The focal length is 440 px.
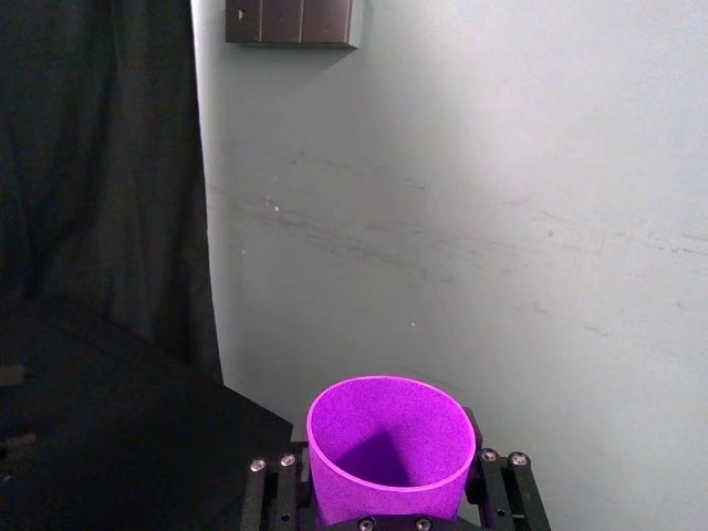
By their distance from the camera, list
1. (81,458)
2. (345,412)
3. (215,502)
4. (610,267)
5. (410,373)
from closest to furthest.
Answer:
(345,412) → (215,502) → (81,458) → (610,267) → (410,373)

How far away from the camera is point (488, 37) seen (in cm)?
60.0

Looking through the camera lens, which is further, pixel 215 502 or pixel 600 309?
pixel 600 309

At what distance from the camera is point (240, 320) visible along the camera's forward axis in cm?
100.5

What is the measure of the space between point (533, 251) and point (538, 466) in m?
0.358

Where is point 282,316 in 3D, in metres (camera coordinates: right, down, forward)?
(-0.150, 0.108, 0.929)

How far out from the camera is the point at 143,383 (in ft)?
1.933

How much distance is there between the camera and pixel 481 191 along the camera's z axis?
65.1 cm

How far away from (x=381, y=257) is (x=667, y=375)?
1.471ft

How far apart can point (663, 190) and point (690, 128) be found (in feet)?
0.245

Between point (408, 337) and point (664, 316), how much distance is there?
378 millimetres

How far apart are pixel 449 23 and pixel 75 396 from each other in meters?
0.718

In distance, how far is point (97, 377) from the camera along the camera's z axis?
23.26 inches

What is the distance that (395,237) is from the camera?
744mm

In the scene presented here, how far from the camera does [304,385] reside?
94.5 cm

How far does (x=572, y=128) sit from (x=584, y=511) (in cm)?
58.6

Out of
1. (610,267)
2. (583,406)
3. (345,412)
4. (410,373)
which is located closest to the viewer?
(345,412)

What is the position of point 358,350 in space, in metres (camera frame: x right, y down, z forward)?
(0.011, 0.162, 0.842)

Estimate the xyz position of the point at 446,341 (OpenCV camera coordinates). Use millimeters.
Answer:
(158, 127, 739)

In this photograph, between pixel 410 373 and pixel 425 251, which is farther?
pixel 410 373

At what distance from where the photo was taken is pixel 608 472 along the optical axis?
25.52 inches

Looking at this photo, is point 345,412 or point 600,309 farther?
point 600,309

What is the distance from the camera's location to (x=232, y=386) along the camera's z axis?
3.552 feet
